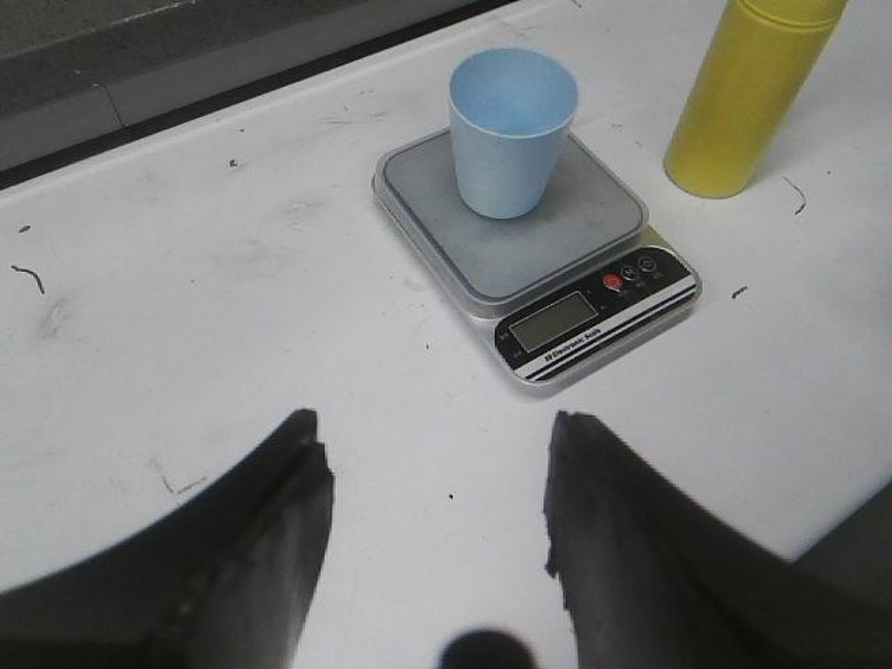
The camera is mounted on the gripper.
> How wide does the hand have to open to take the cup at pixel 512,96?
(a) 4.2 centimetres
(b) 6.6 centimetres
(b) 6.6 centimetres
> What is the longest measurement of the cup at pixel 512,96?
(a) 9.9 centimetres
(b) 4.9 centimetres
(a) 9.9 centimetres
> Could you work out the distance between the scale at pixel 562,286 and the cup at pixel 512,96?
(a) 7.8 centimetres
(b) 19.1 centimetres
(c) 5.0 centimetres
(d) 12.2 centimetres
(d) 12.2 centimetres
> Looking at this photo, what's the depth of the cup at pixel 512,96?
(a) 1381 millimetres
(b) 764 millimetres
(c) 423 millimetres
(c) 423 millimetres
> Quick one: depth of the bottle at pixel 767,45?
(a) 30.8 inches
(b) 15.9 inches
(b) 15.9 inches
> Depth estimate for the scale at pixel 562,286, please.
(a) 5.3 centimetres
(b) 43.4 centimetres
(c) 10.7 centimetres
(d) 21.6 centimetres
(b) 43.4 centimetres
